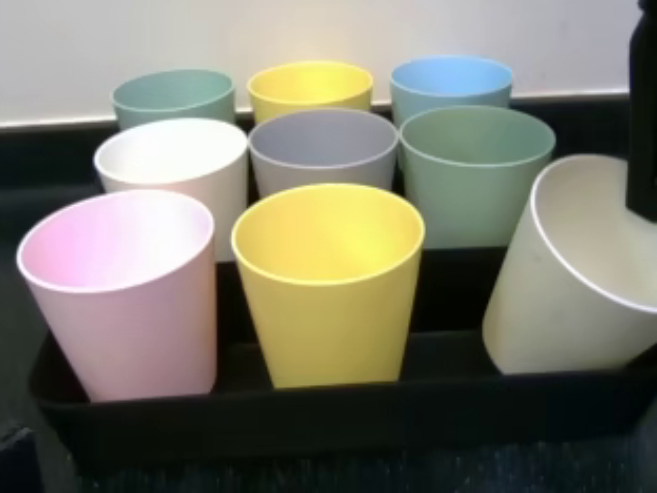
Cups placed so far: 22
**Question:** which one closer to camera, pixel (78, 239) or the white cup @ (171, 161)? Tell me briefly.
**Answer:** pixel (78, 239)

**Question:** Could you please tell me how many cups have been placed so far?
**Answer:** 22 cups

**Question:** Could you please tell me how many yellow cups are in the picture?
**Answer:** There are two yellow cups.

**Question:** If I'm looking through this camera, how far away is the black tray @ (365, 411)? Answer in centimeters. No need to be exact. Tell me briefly.
**Answer:** Approximately 27 centimetres.

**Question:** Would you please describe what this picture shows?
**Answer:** Several cups in pastel colours are arranged in rows in a black tray, with one cream cup at the right tilted beside a dark gripper part.

**Question:** Need depth of the pink cup @ (118, 287) from the camera. Answer in centimeters. No need to be exact. Tell me briefly.
**Answer:** It's about 24 centimetres away.

**Question:** For this image, is pixel (479, 407) less than 40 centimetres away from the camera?
**Answer:** yes

